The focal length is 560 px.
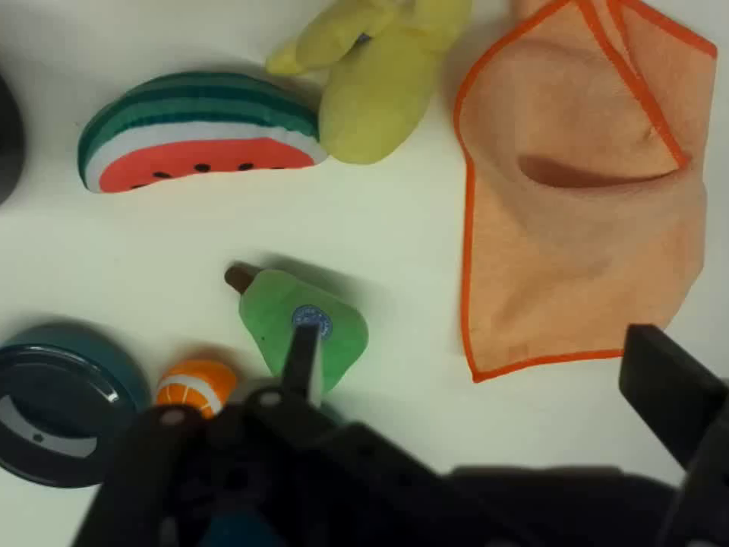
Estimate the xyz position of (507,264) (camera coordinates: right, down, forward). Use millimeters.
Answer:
(90, -6, 353)

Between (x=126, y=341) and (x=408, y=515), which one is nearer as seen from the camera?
(x=408, y=515)

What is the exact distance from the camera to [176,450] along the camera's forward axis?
0.323 feet

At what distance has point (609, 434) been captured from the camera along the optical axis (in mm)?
416

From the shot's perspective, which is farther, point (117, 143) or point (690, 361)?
point (117, 143)

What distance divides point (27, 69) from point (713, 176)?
0.400 metres

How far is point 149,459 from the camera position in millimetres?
96

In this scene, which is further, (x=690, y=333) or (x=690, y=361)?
(x=690, y=333)

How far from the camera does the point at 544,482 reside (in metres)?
0.094

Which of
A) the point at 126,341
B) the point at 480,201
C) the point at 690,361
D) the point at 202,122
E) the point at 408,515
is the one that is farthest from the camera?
the point at 126,341

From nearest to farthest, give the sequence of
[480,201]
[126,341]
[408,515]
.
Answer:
[408,515] < [480,201] < [126,341]

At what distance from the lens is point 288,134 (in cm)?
28.4

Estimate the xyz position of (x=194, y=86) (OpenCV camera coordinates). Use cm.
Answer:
(-8.3, -9.1, 27.3)

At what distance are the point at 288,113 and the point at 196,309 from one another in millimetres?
148

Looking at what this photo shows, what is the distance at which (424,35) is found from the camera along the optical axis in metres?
0.252

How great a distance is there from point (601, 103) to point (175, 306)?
27.8cm

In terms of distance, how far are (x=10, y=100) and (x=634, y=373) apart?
32.3 centimetres

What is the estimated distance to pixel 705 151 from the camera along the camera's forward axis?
0.333 m

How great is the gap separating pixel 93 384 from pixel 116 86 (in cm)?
17.8

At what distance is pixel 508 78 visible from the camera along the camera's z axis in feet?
0.952

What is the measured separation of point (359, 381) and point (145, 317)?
149mm

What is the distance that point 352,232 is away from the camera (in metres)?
0.345

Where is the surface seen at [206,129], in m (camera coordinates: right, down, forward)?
(-0.077, -0.070, 0.270)
